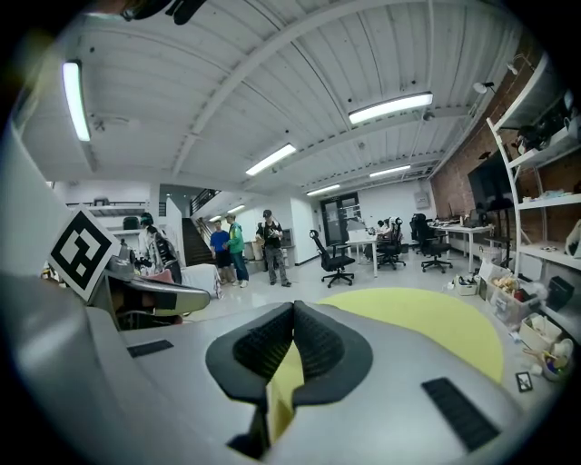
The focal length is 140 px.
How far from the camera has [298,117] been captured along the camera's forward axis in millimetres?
1982

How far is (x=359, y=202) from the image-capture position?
5467 mm

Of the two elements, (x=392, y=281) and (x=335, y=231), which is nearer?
(x=392, y=281)

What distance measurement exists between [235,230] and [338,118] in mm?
3235

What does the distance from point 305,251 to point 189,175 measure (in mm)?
4650

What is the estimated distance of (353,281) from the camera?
8.740 feet

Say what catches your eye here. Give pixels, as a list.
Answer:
- table [427,326]

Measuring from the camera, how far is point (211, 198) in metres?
5.107

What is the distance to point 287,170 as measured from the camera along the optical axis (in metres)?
3.957

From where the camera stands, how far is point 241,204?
5.784 meters

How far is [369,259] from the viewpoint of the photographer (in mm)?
4033

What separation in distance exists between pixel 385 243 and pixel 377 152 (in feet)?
8.535

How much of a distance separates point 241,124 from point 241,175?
6.555 feet

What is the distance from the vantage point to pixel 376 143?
9.045ft

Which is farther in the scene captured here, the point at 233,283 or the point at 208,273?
the point at 233,283

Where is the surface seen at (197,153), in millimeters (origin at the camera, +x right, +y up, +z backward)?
(-2075, 1779, -2354)

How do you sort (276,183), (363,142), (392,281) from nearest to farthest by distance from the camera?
(392,281), (363,142), (276,183)

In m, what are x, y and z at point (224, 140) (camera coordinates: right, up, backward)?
(-1.358, 1.876, -2.232)
